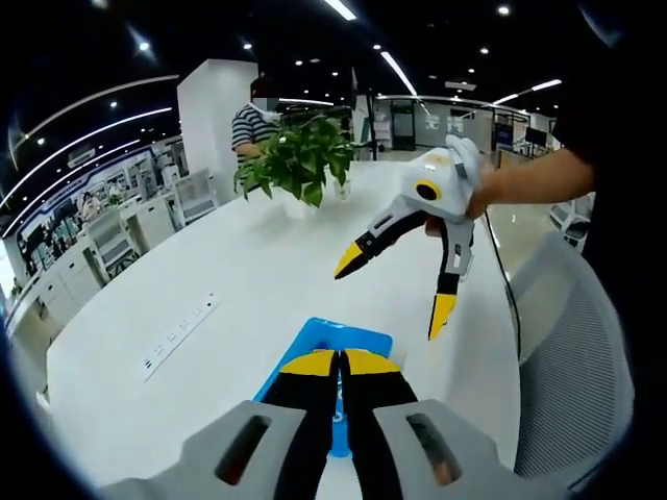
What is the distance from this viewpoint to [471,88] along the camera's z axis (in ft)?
12.094

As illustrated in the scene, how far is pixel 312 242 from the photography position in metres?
0.609

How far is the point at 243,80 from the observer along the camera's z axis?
2446 mm

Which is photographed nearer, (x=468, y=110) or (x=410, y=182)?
(x=410, y=182)

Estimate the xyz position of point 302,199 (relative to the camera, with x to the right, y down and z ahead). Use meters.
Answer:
(-0.109, -0.157, 0.654)

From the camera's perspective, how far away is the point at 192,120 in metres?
2.342

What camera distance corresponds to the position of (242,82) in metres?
2.441

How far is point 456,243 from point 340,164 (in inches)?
20.05

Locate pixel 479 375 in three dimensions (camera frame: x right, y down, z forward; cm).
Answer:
(20.3, 17.9, 23.0)

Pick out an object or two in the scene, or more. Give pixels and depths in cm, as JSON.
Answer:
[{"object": "plant", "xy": [297, 155], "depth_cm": 57.7}, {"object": "container", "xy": [361, 340], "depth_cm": 28.4}]

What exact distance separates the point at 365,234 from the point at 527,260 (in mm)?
364

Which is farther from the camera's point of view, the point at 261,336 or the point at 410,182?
the point at 261,336

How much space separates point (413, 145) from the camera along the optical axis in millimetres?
5597

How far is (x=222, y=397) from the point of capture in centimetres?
23.5

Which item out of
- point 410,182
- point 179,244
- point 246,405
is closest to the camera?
point 246,405

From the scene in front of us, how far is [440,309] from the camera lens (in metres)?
0.202

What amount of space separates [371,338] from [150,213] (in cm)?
257.6

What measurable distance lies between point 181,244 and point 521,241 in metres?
2.983
